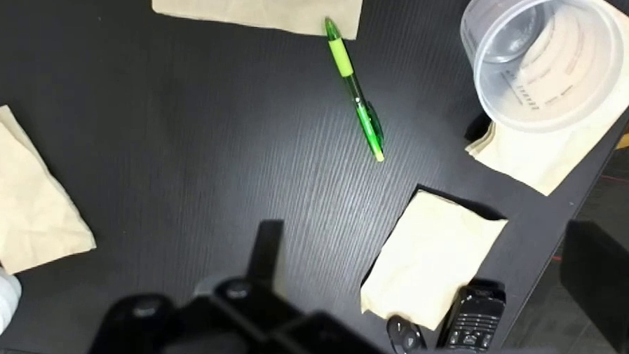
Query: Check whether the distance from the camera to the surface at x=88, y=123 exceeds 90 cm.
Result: No
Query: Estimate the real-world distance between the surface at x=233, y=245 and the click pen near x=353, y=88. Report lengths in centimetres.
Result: 21.6 cm
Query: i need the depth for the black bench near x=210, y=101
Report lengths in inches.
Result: 18.3 in
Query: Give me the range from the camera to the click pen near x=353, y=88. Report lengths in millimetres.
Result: 448 mm
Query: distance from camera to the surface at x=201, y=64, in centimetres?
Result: 44.8 cm
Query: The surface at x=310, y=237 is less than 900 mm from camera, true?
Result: Yes
